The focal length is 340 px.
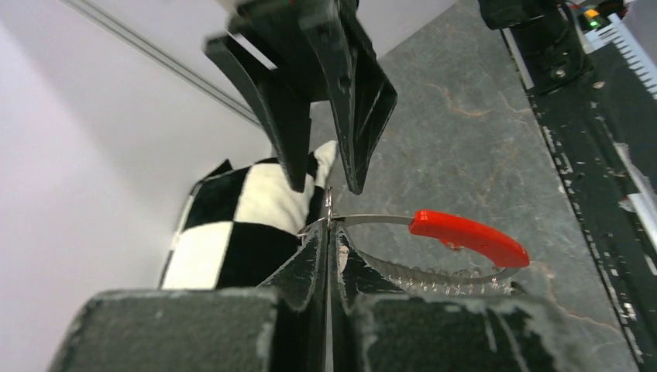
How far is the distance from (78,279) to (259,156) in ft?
1.898

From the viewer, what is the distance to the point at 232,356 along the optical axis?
0.030m

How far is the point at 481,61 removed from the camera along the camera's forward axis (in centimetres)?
60.0

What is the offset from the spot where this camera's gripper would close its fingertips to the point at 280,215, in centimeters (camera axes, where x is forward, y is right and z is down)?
(51.2, -10.2, 3.7)

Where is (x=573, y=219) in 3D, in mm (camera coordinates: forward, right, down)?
(387, 280, 38)

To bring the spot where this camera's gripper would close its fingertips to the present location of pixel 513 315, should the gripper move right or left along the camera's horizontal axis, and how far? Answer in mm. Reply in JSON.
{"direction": "right", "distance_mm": 19}

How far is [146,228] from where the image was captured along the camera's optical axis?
751 millimetres

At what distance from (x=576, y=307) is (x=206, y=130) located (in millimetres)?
916

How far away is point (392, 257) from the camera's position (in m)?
0.551

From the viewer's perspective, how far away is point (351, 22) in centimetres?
18.2

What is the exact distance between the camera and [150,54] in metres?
0.898

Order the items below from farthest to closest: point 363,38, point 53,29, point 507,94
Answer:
1. point 53,29
2. point 507,94
3. point 363,38

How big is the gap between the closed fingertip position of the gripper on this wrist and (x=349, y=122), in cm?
8.4

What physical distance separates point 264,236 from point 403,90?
42.5cm

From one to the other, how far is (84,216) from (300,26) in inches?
27.45

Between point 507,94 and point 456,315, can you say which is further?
point 507,94

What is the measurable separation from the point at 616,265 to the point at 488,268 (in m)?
0.131

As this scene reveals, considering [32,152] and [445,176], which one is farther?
[32,152]

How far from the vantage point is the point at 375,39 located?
2.788 ft

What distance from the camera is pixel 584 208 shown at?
38.4cm

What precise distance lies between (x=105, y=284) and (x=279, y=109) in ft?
2.097

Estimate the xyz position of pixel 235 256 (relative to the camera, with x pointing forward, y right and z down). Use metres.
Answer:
(0.596, -0.176, 0.124)

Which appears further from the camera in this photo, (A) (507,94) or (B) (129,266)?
(B) (129,266)

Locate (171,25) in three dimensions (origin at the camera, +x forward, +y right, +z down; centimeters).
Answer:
(85.4, -41.7, -41.7)

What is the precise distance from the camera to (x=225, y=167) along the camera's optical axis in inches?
35.50

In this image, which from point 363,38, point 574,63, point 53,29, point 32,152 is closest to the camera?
point 363,38

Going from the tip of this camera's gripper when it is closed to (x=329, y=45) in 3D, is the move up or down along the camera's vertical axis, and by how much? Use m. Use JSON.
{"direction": "up", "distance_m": 0.096}
